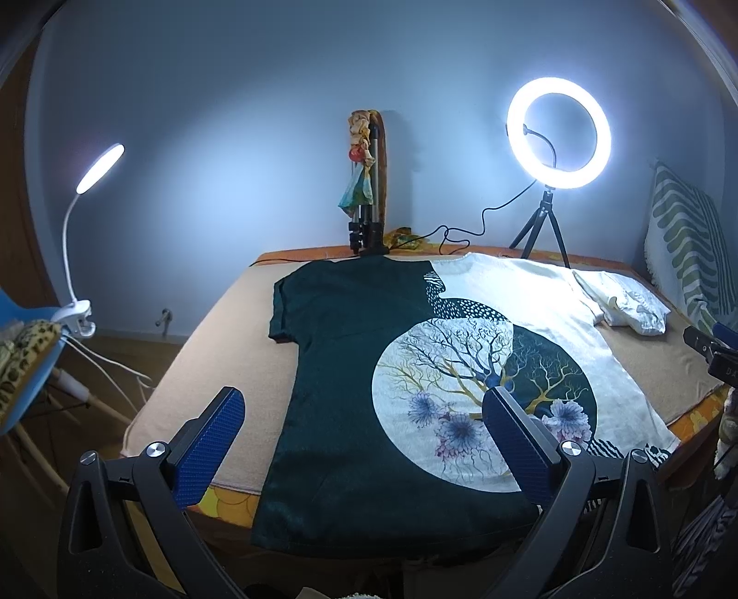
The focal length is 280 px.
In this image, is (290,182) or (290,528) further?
(290,182)

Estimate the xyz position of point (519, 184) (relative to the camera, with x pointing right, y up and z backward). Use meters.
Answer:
(0.359, 0.273, -0.545)

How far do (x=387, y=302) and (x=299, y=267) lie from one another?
23.3 centimetres

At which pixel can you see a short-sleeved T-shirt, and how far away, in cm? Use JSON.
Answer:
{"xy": [350, 349], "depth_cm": 34.0}

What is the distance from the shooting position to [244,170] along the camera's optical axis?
1.831ft

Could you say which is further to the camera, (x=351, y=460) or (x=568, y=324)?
(x=568, y=324)

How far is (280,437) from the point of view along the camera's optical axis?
0.779 ft

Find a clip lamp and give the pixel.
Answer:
[99,167]

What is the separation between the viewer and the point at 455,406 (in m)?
0.26

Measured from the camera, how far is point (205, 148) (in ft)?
1.72

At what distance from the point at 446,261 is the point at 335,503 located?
1.544 feet

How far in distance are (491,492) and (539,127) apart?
0.62m

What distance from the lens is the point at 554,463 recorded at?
5.7cm

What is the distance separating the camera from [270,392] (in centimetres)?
29.1

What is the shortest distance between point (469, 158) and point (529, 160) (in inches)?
5.42

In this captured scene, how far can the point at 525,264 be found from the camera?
0.51 m

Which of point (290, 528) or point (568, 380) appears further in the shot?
point (568, 380)

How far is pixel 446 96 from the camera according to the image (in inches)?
17.91

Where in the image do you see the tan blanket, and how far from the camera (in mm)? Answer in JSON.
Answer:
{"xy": [221, 341], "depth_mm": 373}

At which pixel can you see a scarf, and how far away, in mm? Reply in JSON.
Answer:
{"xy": [364, 184], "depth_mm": 520}

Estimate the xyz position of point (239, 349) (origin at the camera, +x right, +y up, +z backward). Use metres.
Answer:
(-0.167, -0.063, -0.356)
